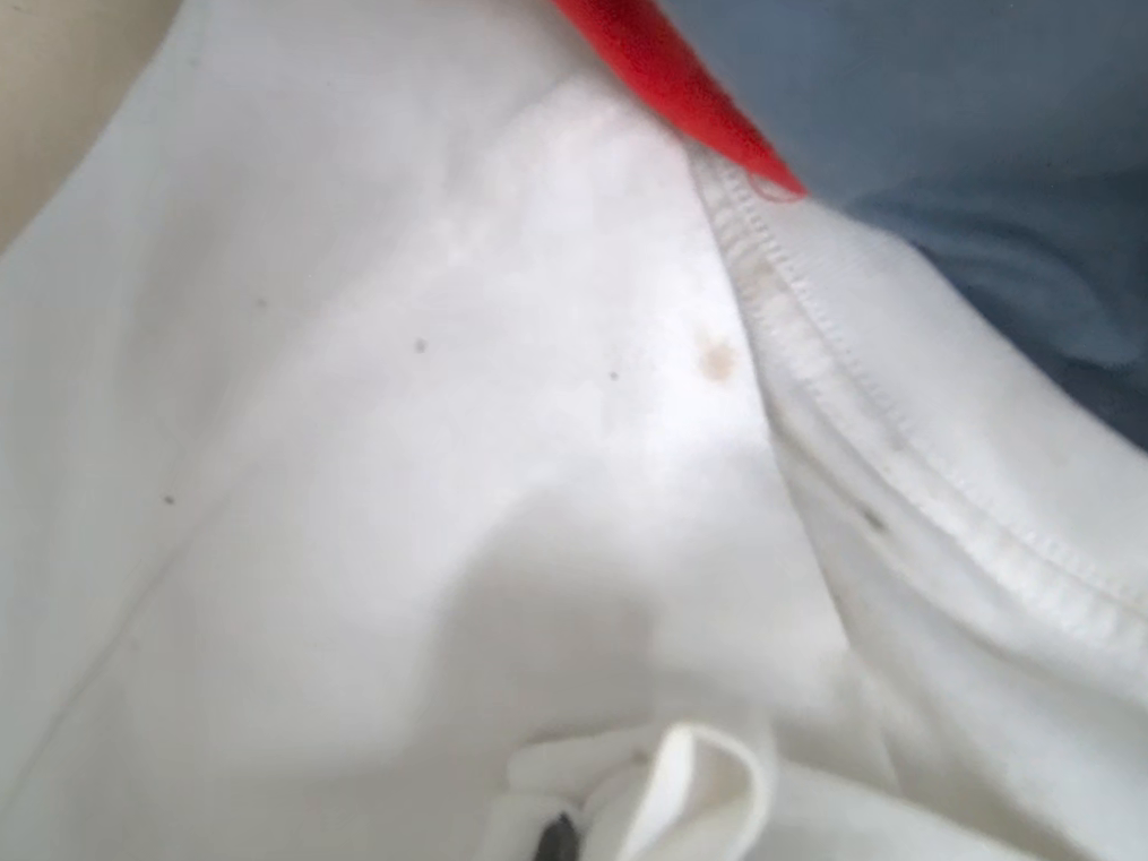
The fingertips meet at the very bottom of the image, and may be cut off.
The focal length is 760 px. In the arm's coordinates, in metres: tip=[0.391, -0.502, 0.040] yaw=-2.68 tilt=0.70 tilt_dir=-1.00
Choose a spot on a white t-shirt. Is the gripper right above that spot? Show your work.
White t-shirt: pixel (443, 474)
Going straight down, the gripper lands at: (582, 851)
Offset right in the picture ≈ -0.019 m
Offset up in the picture ≈ 0.046 m
Picture right, in the arm's axes = (cos(yaw), sin(yaw)) = (cos(-2.68), sin(-2.68)) = (-0.895, -0.445)
Picture up, in the arm's axes = (-sin(yaw), cos(yaw)) = (0.445, -0.895)
Move = offset right × picture right + offset up × picture up = -0.019 × (-0.895, -0.445) + 0.046 × (0.445, -0.895) = (0.037, -0.033) m
New position = tip + move = (0.391, -0.502) + (0.037, -0.033) = (0.428, -0.535) m
Length of the move = √(0.037² + (-0.033)²) = 0.050 m
Lined up (within 0.02 m)? 0.050 ≥ 0.02, so no
